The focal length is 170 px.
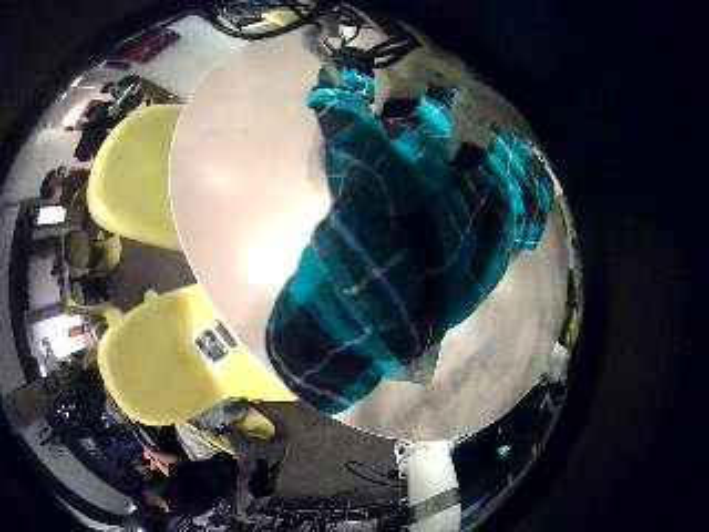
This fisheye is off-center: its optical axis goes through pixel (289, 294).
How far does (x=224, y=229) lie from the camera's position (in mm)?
151

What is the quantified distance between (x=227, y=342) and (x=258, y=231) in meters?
0.511

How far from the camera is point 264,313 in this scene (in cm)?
15.4

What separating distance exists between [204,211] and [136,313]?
1.612 feet

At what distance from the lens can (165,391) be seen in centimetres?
45.1

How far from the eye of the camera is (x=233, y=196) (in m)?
0.143

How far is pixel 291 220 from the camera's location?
0.133 m

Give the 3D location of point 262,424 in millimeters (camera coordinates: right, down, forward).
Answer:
(-213, 1069, 1139)

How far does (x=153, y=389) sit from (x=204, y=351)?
0.244 metres

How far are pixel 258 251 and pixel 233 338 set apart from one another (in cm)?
51.4

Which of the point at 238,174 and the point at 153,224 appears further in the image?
the point at 153,224

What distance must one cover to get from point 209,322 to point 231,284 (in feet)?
1.663

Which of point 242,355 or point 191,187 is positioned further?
point 242,355

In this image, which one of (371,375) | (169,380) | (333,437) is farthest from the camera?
(333,437)

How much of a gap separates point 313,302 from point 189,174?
8.68 inches

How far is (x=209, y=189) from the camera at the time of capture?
14.9 cm

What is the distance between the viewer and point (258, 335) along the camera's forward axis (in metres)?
0.160

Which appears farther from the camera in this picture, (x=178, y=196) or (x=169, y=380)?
(x=169, y=380)

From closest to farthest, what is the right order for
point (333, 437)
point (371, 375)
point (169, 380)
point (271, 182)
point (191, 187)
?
point (371, 375) → point (271, 182) → point (191, 187) → point (169, 380) → point (333, 437)

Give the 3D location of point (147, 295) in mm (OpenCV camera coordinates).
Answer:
(-1417, 10, 1349)

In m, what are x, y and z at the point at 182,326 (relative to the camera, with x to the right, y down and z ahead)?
(-0.417, 0.127, 0.582)

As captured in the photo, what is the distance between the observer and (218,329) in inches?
22.05

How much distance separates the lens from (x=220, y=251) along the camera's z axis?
15.6 cm
